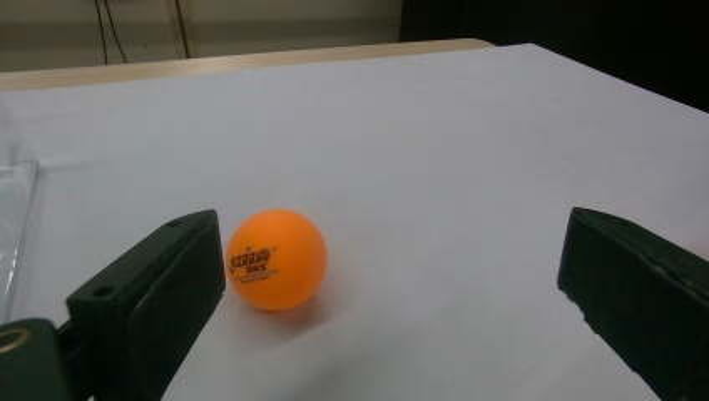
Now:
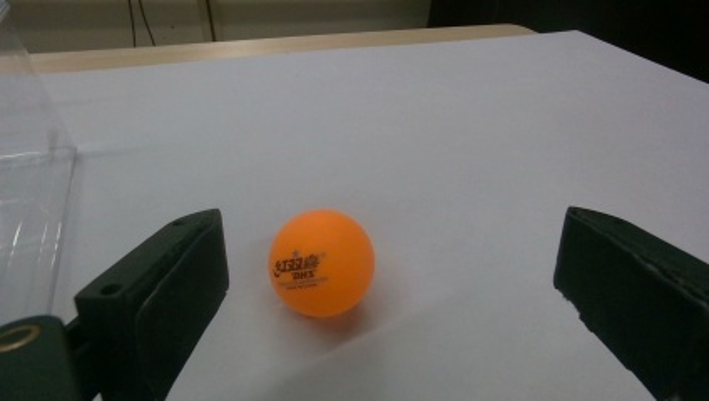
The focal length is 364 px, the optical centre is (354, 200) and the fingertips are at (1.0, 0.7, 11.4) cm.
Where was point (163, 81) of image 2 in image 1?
[130, 96]
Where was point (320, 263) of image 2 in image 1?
[271, 256]
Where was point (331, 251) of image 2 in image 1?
[282, 246]
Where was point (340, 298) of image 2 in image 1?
[291, 291]
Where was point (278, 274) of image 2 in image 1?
[233, 269]
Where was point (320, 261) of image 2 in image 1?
[271, 255]
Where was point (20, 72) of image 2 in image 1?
out of view
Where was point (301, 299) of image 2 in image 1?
[255, 293]
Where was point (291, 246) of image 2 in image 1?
[245, 242]
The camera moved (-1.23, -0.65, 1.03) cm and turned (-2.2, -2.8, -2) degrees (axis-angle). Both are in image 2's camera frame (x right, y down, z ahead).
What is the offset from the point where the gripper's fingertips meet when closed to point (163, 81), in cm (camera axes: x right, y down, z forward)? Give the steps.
Match in image 1: (130, 96)
Lens distortion: small
With the camera's turn undone = (130, 96) rotated by (2.2, 2.8, 2) degrees = (155, 77)
Parallax in x = 155 - 163 = -8 px, too small to triangulate
Estimated depth ≈ 27.4 cm
Right of the camera ≈ -14.6 cm
Down from the camera ≈ -9.1 cm
From the fingertips = (right, down, depth) - fingertips = (-14.6, -9.1, 27.4) - (1.0, 0.7, 11.4) = (-15.6, -9.8, 16.0) cm
Between the fingers? no
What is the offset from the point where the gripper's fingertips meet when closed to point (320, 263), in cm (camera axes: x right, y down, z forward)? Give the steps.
Match in image 1: (271, 256)
Lens distortion: small
With the camera's turn undone = (271, 256) rotated by (2.2, 2.8, 2) degrees = (288, 239)
Parallax in x = 288 - 320 = -32 px
Pixels from centre = 288 - 354 = -66 px
Depth = (focal length * move right - pixels from centre * move ahead) / parallax = (364 * (-1.23) - (-66) * 1.03) / (-32) = (-447.72 - (-67.98)) / (-32) = -379.74 / (-32) = 11.9 cm
Right of the camera = (x - centre x) * depth / focal length = (320 - 354) * 11.9 / 364 = -1.1 cm
Down from the camera = (y - centre y) * depth / focal length = (263 - 200) * 11.9 / 364 = 2.1 cm
From the fingertips = (right, down, depth) - fingertips = (-1.1, 2.1, 11.9) - (1.0, 0.7, 11.4) = (-2.1, 1.4, 0.5) cm
Between the fingers? maybe
